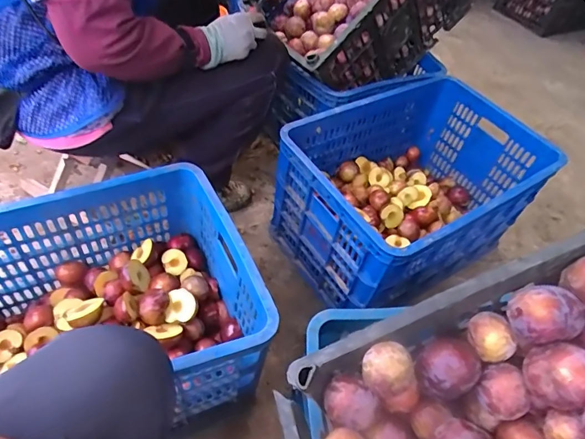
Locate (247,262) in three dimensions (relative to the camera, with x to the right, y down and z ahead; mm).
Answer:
(-69, 65, 643)

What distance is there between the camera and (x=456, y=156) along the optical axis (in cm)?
117.0

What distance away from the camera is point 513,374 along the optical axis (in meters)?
0.442

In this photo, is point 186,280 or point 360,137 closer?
point 186,280

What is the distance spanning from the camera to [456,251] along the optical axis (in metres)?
0.881

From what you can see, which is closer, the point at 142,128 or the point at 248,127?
the point at 142,128

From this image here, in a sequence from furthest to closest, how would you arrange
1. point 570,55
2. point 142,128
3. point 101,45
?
point 570,55
point 142,128
point 101,45

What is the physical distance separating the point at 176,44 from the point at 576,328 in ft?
2.089

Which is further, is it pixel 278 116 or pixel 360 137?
pixel 278 116

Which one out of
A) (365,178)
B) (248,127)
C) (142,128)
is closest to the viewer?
(142,128)

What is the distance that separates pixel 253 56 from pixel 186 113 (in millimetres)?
166

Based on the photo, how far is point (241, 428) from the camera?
28.43 inches

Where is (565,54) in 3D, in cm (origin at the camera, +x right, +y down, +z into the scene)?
(126.5, -76.4, 196.1)

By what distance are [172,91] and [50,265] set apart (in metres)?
0.378

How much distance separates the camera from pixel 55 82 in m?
0.664

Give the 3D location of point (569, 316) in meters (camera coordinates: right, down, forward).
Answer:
(0.273, 0.095, 0.417)

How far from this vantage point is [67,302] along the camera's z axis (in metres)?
0.726

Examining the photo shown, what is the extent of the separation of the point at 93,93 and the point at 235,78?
0.833ft

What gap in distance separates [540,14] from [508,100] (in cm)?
89.9

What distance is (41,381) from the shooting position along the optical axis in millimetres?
366

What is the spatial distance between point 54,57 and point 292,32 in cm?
61.0

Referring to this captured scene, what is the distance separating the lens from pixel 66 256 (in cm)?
75.6

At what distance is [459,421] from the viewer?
480 millimetres
